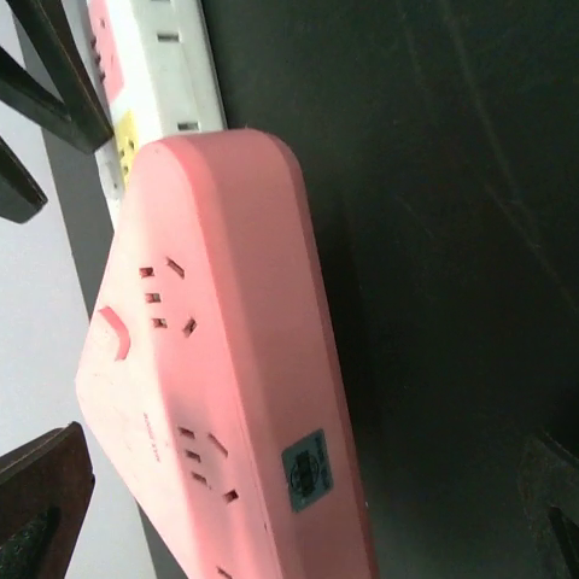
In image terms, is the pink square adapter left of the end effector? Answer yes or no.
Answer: Yes.
